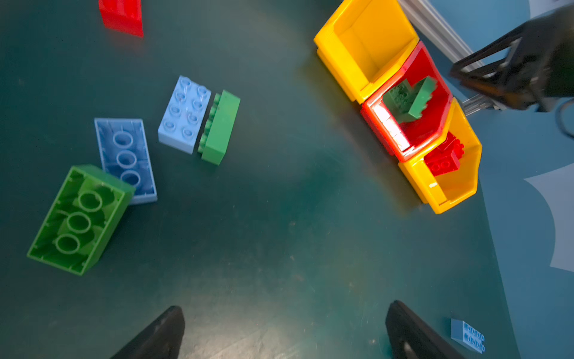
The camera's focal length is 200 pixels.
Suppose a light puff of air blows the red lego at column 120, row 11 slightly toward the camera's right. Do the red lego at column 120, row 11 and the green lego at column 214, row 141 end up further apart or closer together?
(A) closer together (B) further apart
A
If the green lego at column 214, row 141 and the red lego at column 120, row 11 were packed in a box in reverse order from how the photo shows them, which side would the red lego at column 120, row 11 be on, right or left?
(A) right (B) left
A
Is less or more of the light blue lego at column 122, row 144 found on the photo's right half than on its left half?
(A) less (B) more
A
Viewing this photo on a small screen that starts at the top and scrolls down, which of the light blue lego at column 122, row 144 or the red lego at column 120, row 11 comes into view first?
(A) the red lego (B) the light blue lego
A
